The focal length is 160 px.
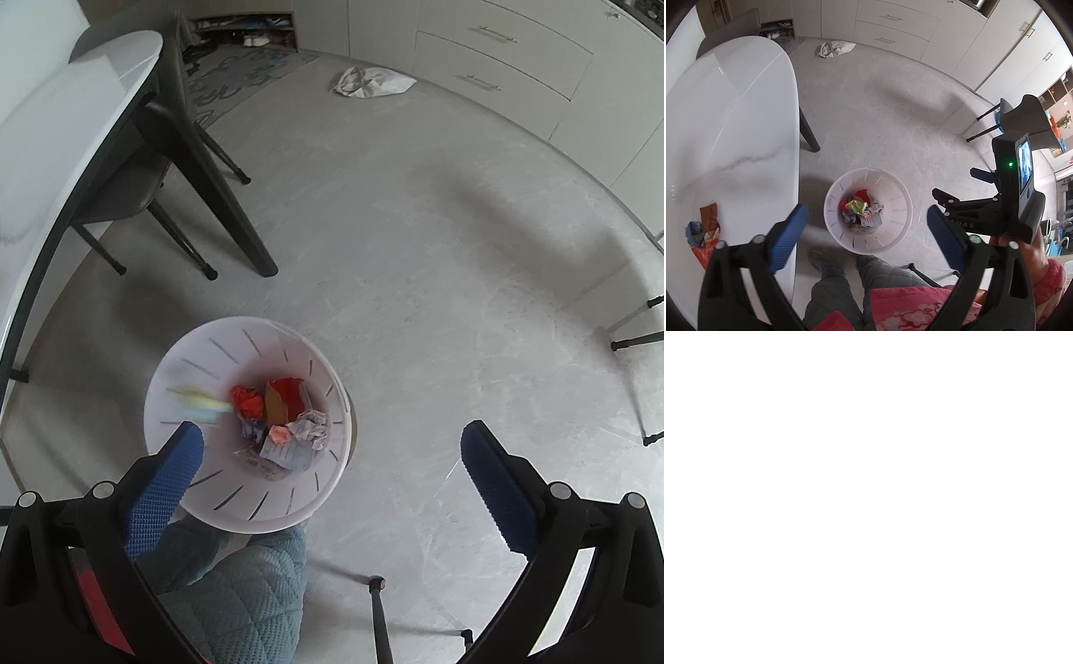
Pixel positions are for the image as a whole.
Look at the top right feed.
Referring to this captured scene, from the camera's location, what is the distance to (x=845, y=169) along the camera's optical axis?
993mm

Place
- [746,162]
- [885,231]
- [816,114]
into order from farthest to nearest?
1. [816,114]
2. [885,231]
3. [746,162]

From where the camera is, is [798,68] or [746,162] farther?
[798,68]

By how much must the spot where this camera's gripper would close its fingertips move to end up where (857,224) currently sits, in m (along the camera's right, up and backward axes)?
(-0.036, -0.201, -0.471)

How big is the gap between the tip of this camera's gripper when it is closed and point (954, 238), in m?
0.076

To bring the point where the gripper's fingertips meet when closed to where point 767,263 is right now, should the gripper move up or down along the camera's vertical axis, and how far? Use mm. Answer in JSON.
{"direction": "down", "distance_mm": 17}

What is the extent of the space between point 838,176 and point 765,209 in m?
0.790

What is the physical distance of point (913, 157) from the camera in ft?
3.563

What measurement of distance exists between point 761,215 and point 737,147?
0.419 feet

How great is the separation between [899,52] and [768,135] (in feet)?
5.776

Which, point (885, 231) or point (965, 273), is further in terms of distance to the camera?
point (885, 231)

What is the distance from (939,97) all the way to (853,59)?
3.099 feet

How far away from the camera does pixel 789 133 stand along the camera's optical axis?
22.2 centimetres

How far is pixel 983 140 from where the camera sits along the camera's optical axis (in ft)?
4.207

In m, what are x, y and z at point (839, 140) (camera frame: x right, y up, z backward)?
(-0.181, 0.174, -1.046)

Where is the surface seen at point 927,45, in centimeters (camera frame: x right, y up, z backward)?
(63.2, 125.0, -117.4)

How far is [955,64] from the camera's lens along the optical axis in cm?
125.6

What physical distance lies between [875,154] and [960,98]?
1231mm

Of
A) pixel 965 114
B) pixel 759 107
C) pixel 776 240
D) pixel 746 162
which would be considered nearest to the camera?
pixel 776 240

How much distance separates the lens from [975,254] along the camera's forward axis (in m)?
0.060

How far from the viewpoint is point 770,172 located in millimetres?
200

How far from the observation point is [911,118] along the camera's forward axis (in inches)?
46.71

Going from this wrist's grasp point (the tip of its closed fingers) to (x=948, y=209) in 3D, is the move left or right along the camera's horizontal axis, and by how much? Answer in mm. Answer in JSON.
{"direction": "right", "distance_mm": 103}

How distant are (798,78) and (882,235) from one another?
4.598ft

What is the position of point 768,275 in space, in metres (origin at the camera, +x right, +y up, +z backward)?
(-0.045, -0.050, -0.048)

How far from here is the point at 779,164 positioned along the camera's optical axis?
206mm

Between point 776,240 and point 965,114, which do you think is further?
point 965,114
